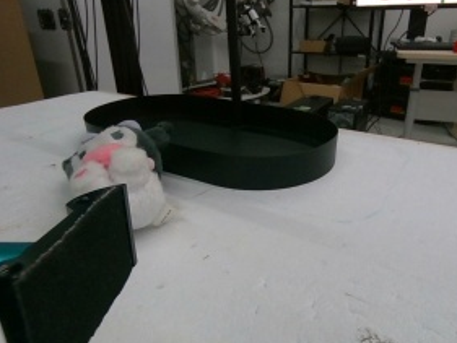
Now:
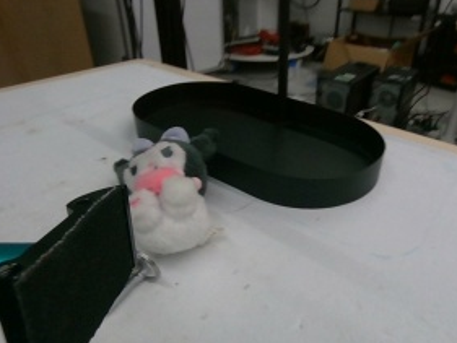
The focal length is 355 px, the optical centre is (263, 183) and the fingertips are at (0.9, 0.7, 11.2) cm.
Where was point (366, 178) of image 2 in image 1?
[322, 155]
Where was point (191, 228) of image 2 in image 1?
[143, 200]
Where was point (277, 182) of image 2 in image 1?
[234, 167]
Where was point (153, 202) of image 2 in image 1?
[102, 173]
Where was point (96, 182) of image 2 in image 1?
[45, 185]
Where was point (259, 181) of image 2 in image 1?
[216, 169]
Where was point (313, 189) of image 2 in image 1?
[272, 169]
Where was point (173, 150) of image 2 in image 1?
[123, 133]
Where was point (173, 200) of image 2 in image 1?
[122, 169]
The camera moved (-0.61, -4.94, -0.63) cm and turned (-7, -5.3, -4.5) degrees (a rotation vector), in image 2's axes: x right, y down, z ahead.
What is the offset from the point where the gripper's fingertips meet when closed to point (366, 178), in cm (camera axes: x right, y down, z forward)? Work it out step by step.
Same point in image 1: (322, 155)
Lens distortion: small
With the camera's turn undone = (322, 155) rotated by (7, 5.3, 4.5) degrees = (362, 116)
Shift in y = 116 - 178 = -62 px
Pixels from centre = 116 - 183 = -67 px
Depth = (focal length × move down - pixels from centre × move ahead) / shift = (355 × (-4.94) - (-67) × (-0.63)) / (-62) = (-1753.7 - 42.21) / (-62) = -1795.91 / (-62) = 29.0 cm
Right of the camera = (x - centre x) × depth / focal length = (366 - 263) × 29.0 / 355 = 8.4 cm
Down from the camera = (y - centre y) × depth / focal length = (178 - 183) × 29.0 / 355 = -0.4 cm
Offset = (right, down, depth) - fingertips = (8.4, -0.4, 29.0) - (0.9, 0.7, 11.2) = (7.5, -1.1, 17.8) cm
Between the fingers? no
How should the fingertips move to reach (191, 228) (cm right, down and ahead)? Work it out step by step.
Same point in image 1: (143, 200)
Lens distortion: small
With the camera's turn undone = (143, 200) rotated by (7, 5.3, 4.5) degrees = (179, 149)
Shift in y = 149 - 228 = -79 px
Pixels from centre = 149 - 183 = -34 px
Depth = (focal length × move down - pixels from centre × move ahead) / shift = (355 × (-4.94) - (-34) × (-0.63)) / (-79) = (-1753.7 - 21.42) / (-79) = -1775.12 / (-79) = 22.5 cm
Right of the camera = (x - centre x) × depth / focal length = (191 - 263) × 22.5 / 355 = -4.6 cm
Down from the camera = (y - centre y) × depth / focal length = (228 - 183) × 22.5 / 355 = 2.9 cm
Offset = (right, down, depth) - fingertips = (-4.6, 2.9, 22.5) - (0.9, 0.7, 11.2) = (-5.5, 2.2, 11.3) cm
Between the fingers? no
